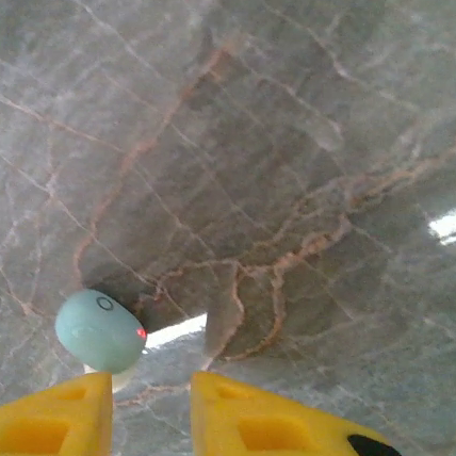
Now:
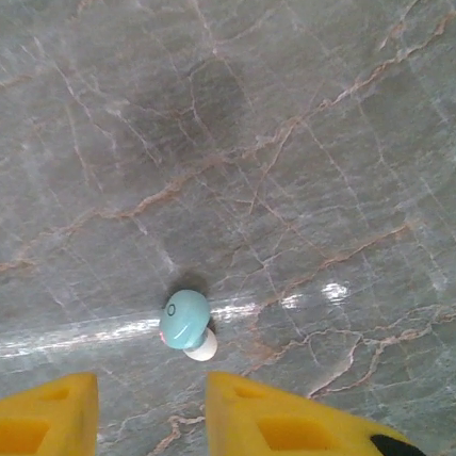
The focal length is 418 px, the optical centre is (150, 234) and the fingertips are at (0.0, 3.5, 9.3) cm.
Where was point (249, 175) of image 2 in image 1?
out of view
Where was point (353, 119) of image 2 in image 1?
out of view
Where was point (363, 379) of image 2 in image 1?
[274, 333]
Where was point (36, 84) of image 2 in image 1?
out of view
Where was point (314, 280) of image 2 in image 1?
[127, 194]
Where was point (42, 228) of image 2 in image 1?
out of view
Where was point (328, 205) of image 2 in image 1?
[85, 65]
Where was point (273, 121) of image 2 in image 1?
out of view
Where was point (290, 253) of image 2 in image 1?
[72, 162]
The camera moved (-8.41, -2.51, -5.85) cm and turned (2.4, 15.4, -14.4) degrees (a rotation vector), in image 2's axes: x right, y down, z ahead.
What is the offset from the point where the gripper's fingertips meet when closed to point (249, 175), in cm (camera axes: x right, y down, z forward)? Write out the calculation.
Same point in image 1: out of view, so can't triangulate
Estimated depth ≈ 13.6 cm
Right of the camera = (x - centre x) × depth / focal length = (249 - 150) × 13.6 / 418 = 3.2 cm
Down from the camera = (y - centre y) × depth / focal length = (175 - 234) × 13.6 / 418 = -1.9 cm
Offset = (right, down, depth) - fingertips = (3.2, -1.9, 13.6) - (0.0, 3.5, 9.3) = (3.2, -5.4, 4.3) cm
Between the fingers? no
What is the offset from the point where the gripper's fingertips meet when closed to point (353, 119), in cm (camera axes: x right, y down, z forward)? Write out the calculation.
Same point in image 1: out of view, so can't triangulate
Estimated depth ≈ 12.7 cm
Right of the camera = (x - centre x) × depth / focal length = (353 - 150) × 12.7 / 418 = 6.2 cm
Down from the camera = (y - centre y) × depth / focal length = (119 - 234) × 12.7 / 418 = -3.5 cm
Offset = (right, down, depth) - fingertips = (6.2, -3.5, 12.7) - (0.0, 3.5, 9.3) = (6.2, -7.0, 3.4) cm
Between the fingers? no
